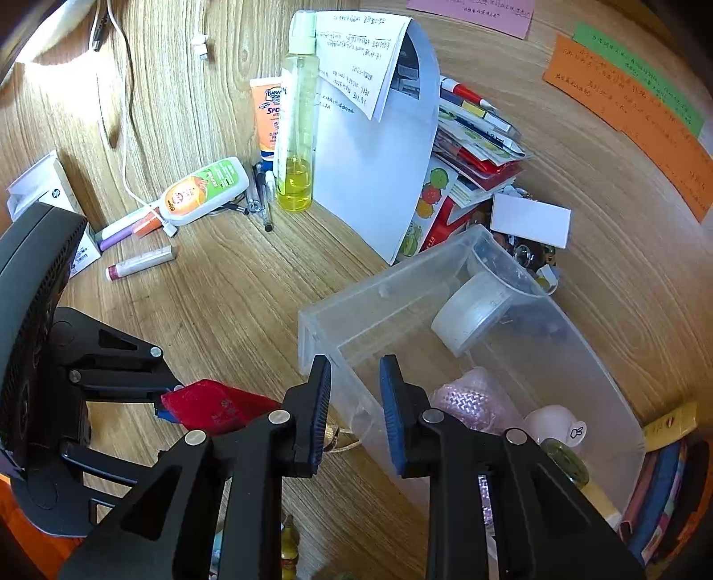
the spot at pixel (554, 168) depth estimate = 193 mm
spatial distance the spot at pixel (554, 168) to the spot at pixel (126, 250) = 459 mm
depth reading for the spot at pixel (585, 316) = 228 mm
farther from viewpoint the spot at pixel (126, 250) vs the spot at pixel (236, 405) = the spot at pixel (126, 250)
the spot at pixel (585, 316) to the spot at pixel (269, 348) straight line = 328 mm
